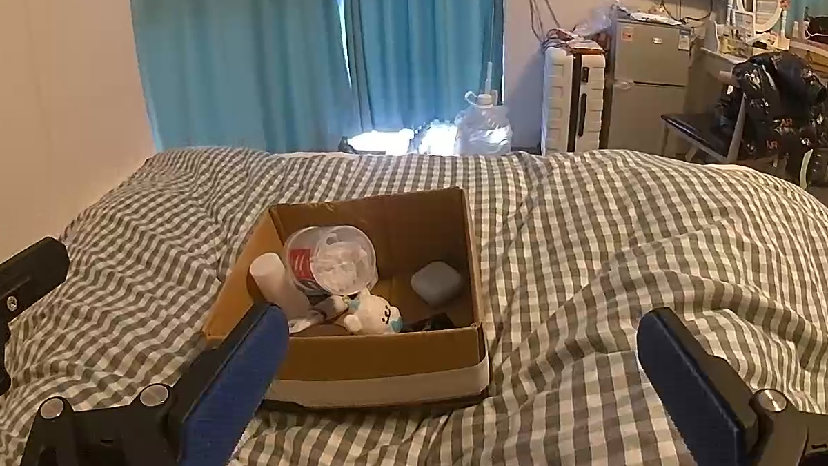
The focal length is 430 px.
Measured side to side, is the pale blue case larger than 100 millimeters? True or false? -> false
In this picture, how far from the camera is the pale blue case, in millimetres? -> 438 millimeters
How far away does the small white plush toy sit from the point where this was shot, in millimetres? -> 362 millimeters
